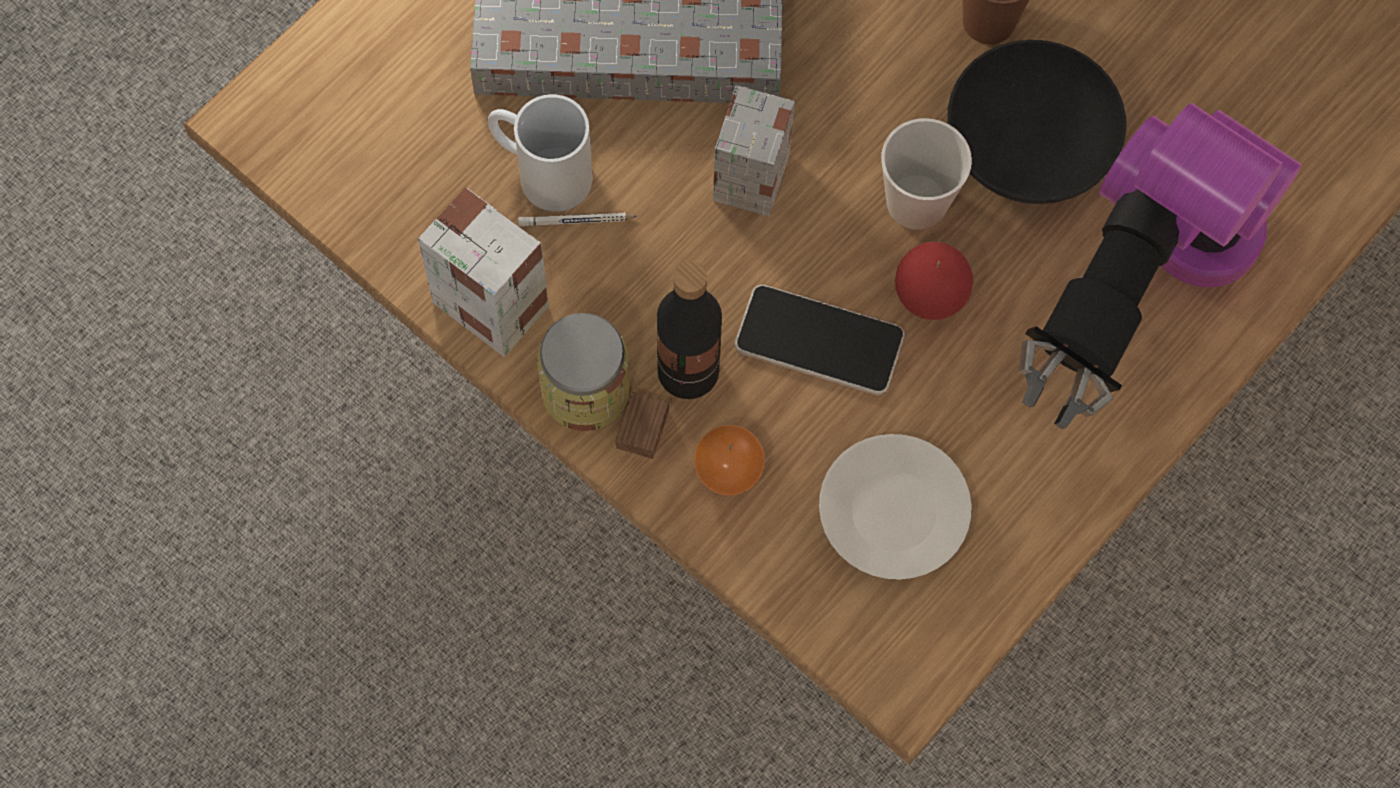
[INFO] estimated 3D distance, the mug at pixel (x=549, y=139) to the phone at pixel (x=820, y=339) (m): 0.34
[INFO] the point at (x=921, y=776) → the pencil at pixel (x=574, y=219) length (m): 0.86
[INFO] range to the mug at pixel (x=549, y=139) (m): 2.48
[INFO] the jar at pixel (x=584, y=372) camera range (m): 2.31
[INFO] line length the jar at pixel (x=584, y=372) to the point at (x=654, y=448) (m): 0.12
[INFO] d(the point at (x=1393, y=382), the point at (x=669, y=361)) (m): 1.17
